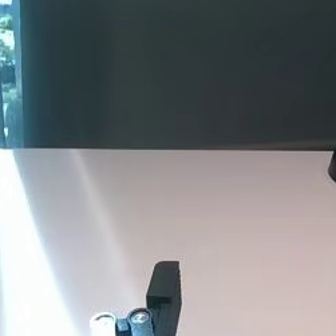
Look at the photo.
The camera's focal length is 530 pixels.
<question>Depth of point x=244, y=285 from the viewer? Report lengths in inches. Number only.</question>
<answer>13.2</answer>
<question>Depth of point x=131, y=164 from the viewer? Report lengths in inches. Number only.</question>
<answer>19.4</answer>
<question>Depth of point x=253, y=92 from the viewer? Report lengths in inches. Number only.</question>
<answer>41.4</answer>
